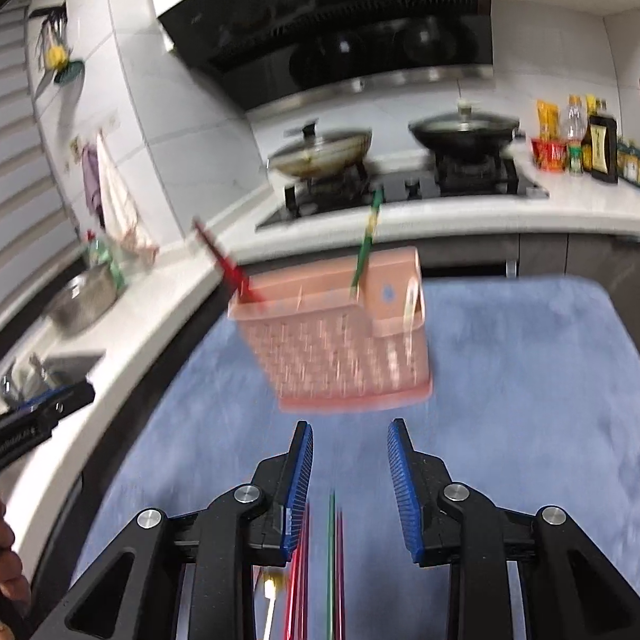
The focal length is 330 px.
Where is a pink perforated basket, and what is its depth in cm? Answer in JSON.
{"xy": [328, 349], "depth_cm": 31.4}
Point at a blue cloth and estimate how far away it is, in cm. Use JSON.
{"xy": [542, 409], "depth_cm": 30.0}
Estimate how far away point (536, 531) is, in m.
0.06
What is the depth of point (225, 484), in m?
0.33
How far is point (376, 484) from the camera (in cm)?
29.3
